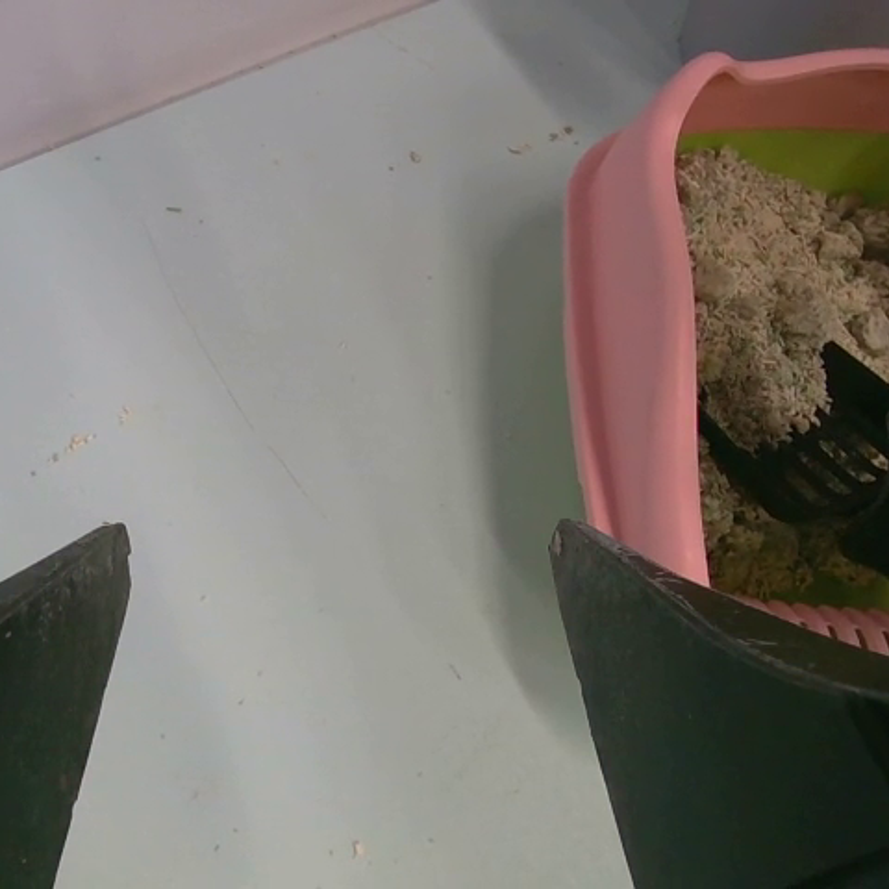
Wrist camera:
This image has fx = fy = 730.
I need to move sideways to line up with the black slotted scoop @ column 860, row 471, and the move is 27.5 centimetres to the right.
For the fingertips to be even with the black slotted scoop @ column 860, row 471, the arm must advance 15.2 centimetres.
